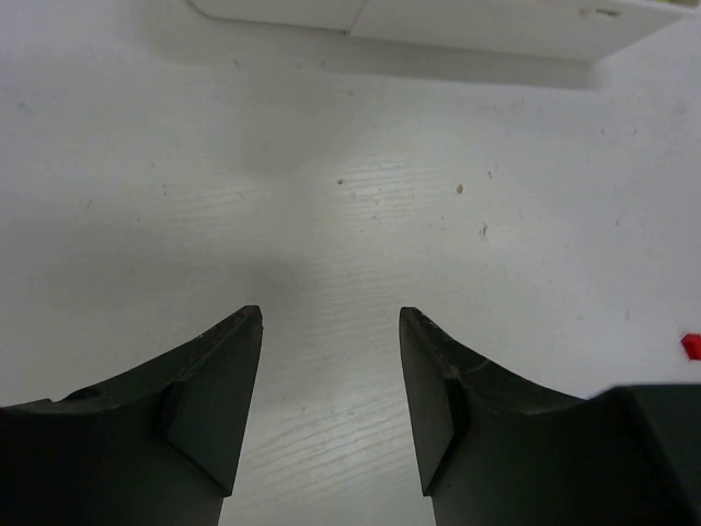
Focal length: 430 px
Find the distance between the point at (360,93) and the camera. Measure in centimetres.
22.4
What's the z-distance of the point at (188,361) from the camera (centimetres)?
9.3
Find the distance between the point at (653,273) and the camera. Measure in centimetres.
28.8
